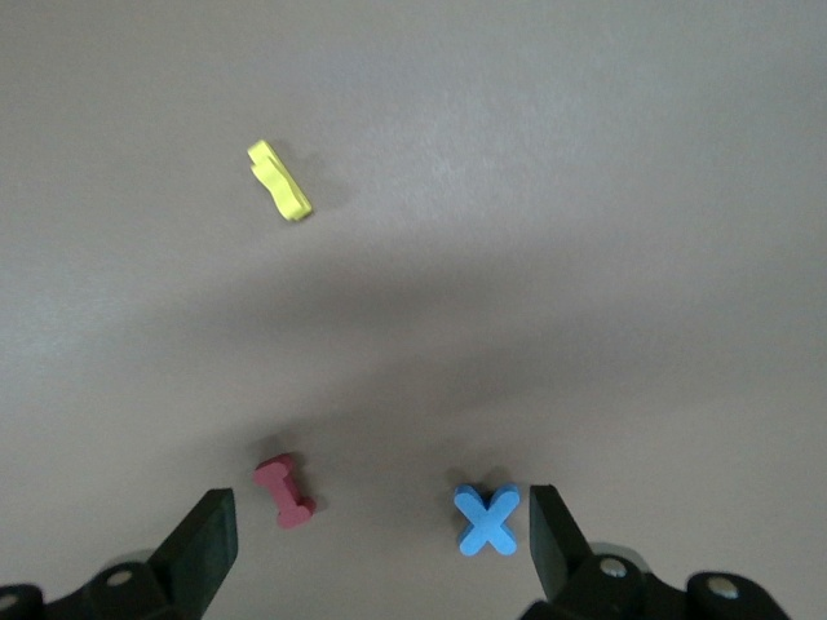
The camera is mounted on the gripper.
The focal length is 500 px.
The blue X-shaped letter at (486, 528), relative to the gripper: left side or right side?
right
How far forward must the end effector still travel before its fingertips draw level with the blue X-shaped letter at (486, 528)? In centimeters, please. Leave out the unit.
5.4
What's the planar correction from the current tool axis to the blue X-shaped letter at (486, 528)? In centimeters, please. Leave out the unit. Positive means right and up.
4.3, -4.4
